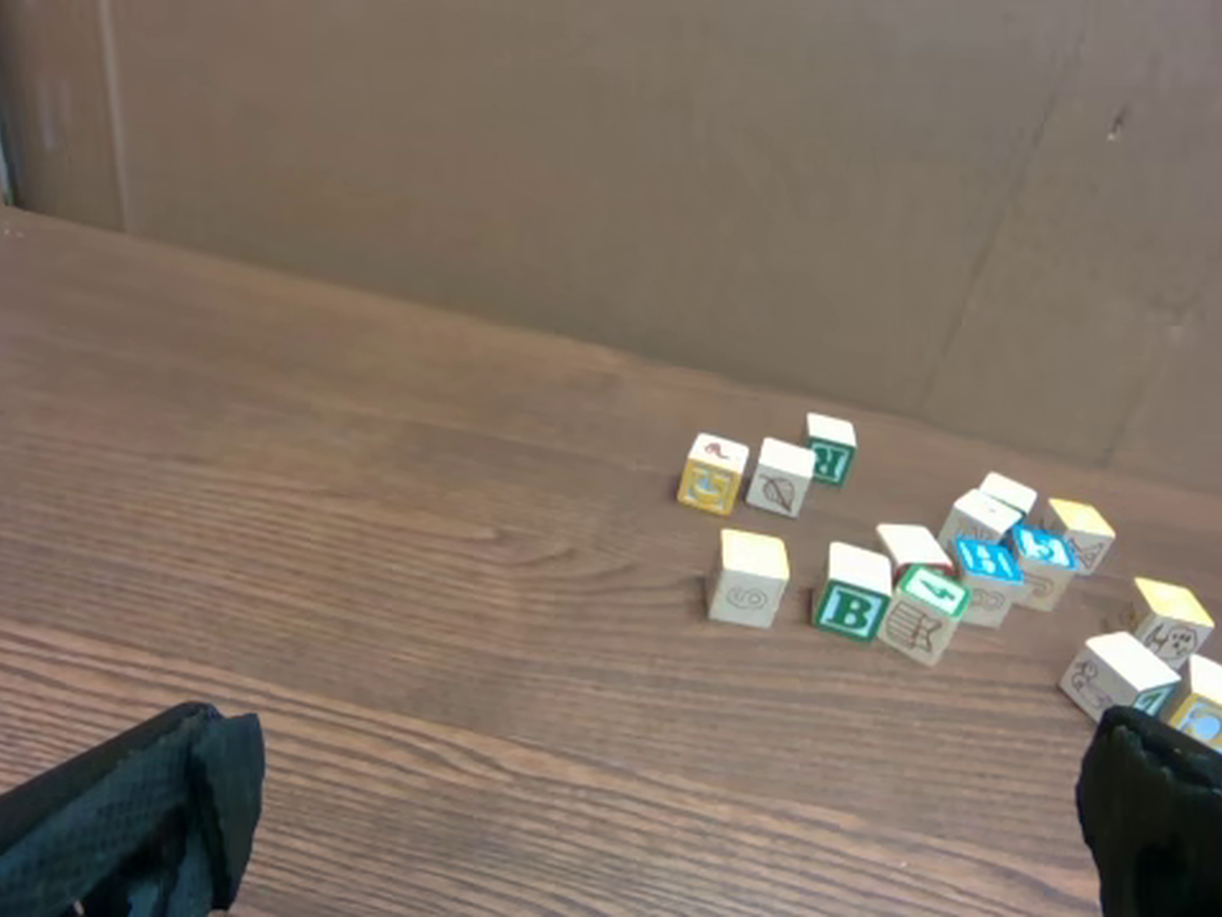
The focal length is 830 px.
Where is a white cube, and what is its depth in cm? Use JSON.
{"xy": [1121, 676], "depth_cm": 36.0}
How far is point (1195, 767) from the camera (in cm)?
7.3
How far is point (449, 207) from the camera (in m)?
0.623
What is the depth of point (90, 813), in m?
0.066
